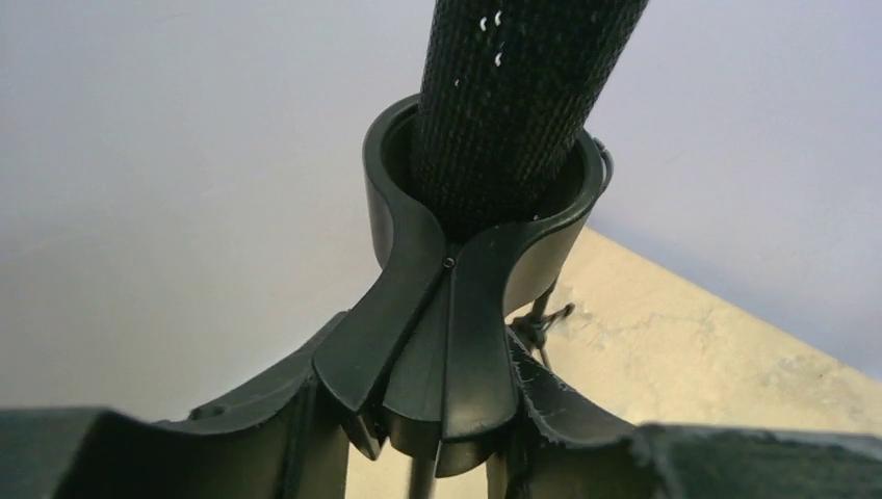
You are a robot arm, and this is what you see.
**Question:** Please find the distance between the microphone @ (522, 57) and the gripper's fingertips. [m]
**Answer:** I'd put it at 0.092 metres.

